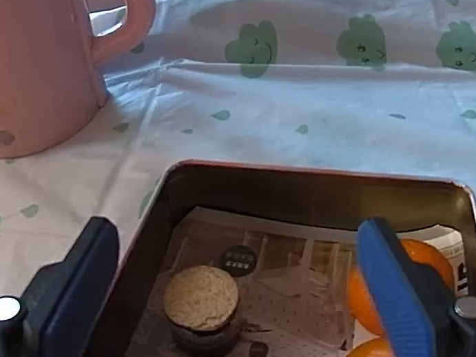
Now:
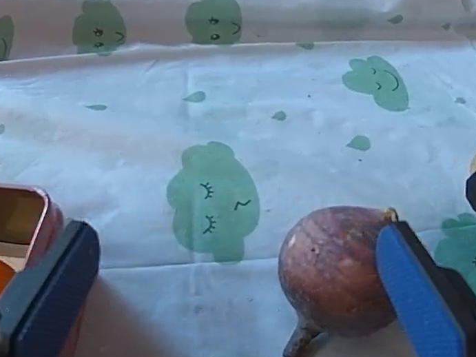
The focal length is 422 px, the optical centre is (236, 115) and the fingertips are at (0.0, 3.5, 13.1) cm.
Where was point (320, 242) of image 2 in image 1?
out of view
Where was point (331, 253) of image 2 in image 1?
out of view
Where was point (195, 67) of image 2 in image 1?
[456, 88]
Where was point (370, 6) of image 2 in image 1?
out of view
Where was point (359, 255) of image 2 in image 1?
out of view
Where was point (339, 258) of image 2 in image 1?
out of view
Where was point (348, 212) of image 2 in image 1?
out of view
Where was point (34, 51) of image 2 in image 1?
[302, 58]
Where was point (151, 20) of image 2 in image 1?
[409, 43]
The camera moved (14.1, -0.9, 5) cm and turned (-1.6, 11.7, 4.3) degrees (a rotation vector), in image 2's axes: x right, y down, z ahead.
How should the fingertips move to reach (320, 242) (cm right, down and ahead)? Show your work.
Match in image 1: out of view, so can't triangulate
Depth ≈ 13.0 cm
Right of the camera ≈ 2.7 cm
Down from the camera ≈ 4.1 cm
From the fingertips = (right, down, depth) - fingertips = (2.7, 4.1, 13.0) - (0.0, 3.5, 13.1) = (2.7, 0.6, -0.1) cm
Is that point where the fingertips would close? maybe
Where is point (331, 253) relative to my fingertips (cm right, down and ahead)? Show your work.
Match in image 1: out of view, so can't triangulate
Depth ≈ 12.6 cm
Right of the camera ≈ 3.0 cm
Down from the camera ≈ 4.4 cm
From the fingertips = (right, down, depth) - fingertips = (3.0, 4.4, 12.6) - (0.0, 3.5, 13.1) = (3.0, 0.9, -0.5) cm
Is that point where the fingertips would close? maybe
